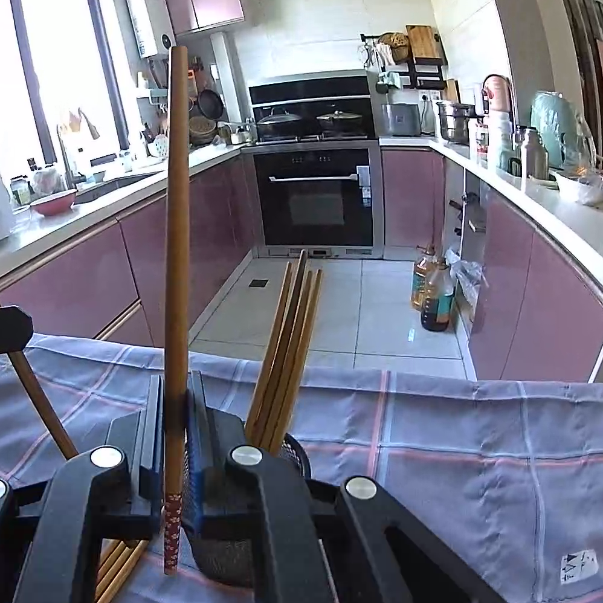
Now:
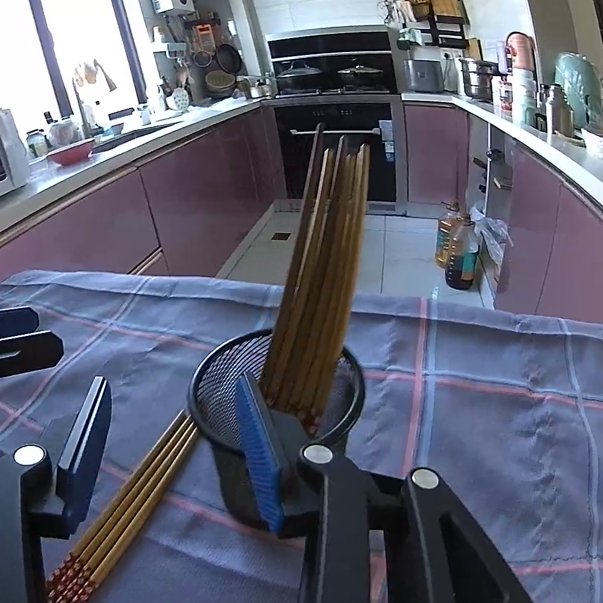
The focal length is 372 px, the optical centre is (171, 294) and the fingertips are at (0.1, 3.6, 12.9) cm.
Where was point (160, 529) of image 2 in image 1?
[141, 583]
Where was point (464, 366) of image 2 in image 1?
[419, 436]
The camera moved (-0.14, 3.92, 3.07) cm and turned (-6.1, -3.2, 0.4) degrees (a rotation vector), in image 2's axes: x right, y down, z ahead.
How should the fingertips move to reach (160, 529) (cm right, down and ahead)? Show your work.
Same point in image 1: (141, 583)
Lens distortion: too large to triangulate
Depth ≈ 20.3 cm
Right of the camera ≈ -0.7 cm
Down from the camera ≈ 15.0 cm
Offset = (right, down, depth) - fingertips = (-0.7, 15.0, 20.3) - (0.1, 3.6, 12.9) = (-0.8, 11.4, 7.4) cm
If I closed now, would that point be between the fingertips? no
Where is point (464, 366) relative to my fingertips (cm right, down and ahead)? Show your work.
Same point in image 1: (419, 436)
Lens distortion: too large to triangulate
Depth ≈ 22.5 cm
Right of the camera ≈ 23.6 cm
Down from the camera ≈ 5.8 cm
Offset = (right, down, depth) - fingertips = (23.6, 5.8, 22.5) - (0.1, 3.6, 12.9) = (23.5, 2.2, 9.6) cm
If I closed now, would that point be between the fingertips? no
